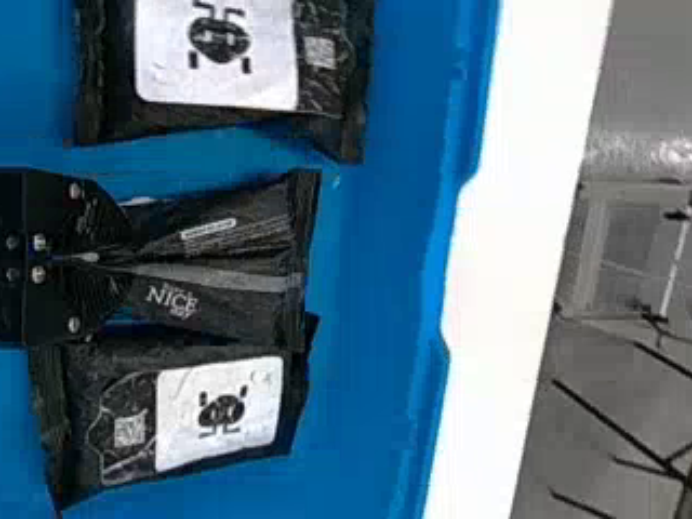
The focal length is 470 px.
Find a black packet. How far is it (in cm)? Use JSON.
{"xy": [122, 113], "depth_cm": 19.0}
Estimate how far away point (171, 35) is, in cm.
18.6
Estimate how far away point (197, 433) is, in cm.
23.3
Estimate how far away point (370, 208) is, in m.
0.25
